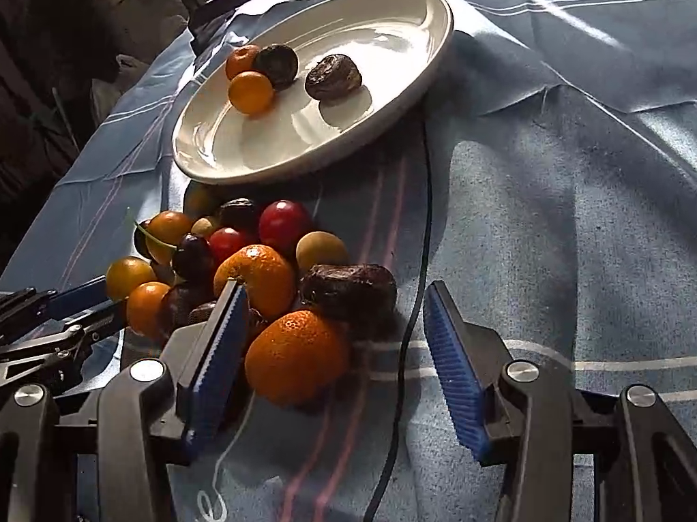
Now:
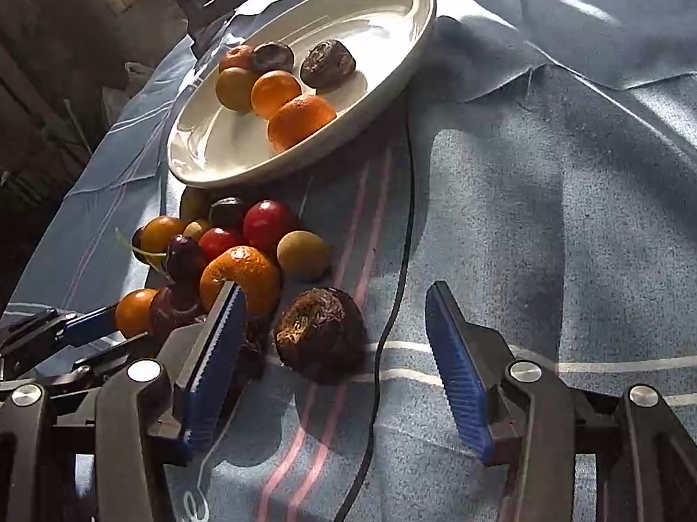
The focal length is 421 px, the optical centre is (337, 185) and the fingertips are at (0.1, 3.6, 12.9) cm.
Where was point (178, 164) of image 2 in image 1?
[184, 158]
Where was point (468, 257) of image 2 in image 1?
[492, 262]
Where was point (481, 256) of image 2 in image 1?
[505, 262]
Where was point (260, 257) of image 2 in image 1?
[276, 256]
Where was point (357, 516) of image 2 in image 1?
[387, 510]
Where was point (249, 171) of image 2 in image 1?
[265, 170]
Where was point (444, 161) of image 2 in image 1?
[464, 171]
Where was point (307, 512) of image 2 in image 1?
[335, 509]
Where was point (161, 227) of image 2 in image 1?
[166, 222]
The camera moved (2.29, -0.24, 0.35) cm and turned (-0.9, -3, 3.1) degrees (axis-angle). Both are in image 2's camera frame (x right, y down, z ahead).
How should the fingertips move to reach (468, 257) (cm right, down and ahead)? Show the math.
Same point in image 1: (492, 262)
Lens distortion: too large to triangulate
Depth by eye ≈ 15.7 cm
Right of the camera ≈ 5.1 cm
Down from the camera ≈ 2.8 cm
From the fingertips = (right, down, depth) - fingertips = (5.1, 2.8, 15.7) - (0.1, 3.6, 12.9) = (5.0, -0.8, 2.8) cm
Between the fingers? no
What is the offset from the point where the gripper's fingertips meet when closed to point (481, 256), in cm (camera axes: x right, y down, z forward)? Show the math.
Same point in image 1: (505, 262)
Lens distortion: too large to triangulate
Depth by eye ≈ 15.2 cm
Right of the camera ≈ 5.4 cm
Down from the camera ≈ 2.7 cm
From the fingertips = (right, down, depth) - fingertips = (5.4, 2.7, 15.2) - (0.1, 3.6, 12.9) = (5.3, -0.9, 2.3) cm
Between the fingers? no
